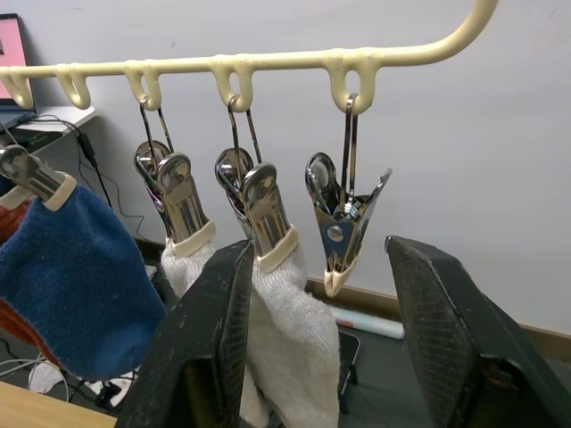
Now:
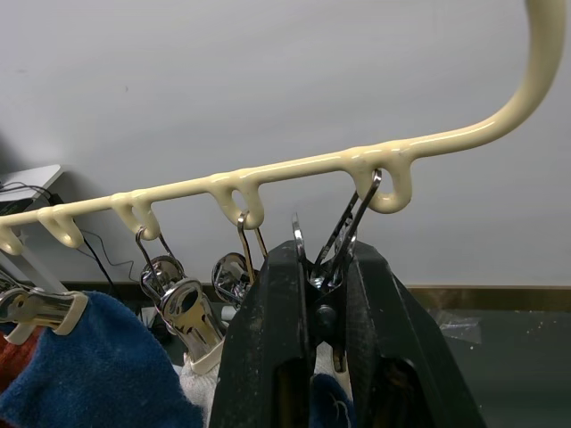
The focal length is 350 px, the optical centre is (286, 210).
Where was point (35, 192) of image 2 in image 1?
[66, 127]
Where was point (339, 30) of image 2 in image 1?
[389, 24]
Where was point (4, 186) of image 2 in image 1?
[39, 117]
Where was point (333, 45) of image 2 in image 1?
[379, 38]
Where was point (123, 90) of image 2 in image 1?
[168, 45]
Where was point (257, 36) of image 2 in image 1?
[307, 15]
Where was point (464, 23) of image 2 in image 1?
[517, 39]
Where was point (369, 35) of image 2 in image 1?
[418, 34]
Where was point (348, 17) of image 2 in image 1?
[400, 12]
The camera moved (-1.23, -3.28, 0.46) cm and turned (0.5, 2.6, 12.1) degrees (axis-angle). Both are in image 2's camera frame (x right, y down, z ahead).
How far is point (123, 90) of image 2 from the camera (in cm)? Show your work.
Match in image 1: (168, 45)
Lens distortion: small
With the camera's turn undone = (168, 45) rotated by (-0.5, -2.6, -12.1) degrees = (118, 76)
Shift in y = 76 - 90 = -14 px
Pixels from centre = 76 - 210 = -134 px
Depth = (focal length × move down - pixels from centre × move ahead) / shift = (350 × (-3.28) - (-134) × 0.46) / (-14) = (-1148 - (-61.64)) / (-14) = -1086.36 / (-14) = 77.6 cm
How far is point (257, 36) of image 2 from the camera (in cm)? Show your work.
Match in image 1: (307, 15)
Lens distortion: small
With the camera's turn undone = (307, 15) rotated by (-0.5, -2.6, -12.1) degrees = (250, 20)
Shift in y = 20 - 36 = -16 px
Pixels from centre = 20 - 210 = -190 px
Depth = (focal length × move down - pixels from centre × move ahead) / shift = (350 × (-3.28) - (-190) × 0.46) / (-16) = (-1148 - (-87.4)) / (-16) = -1060.6 / (-16) = 66.3 cm
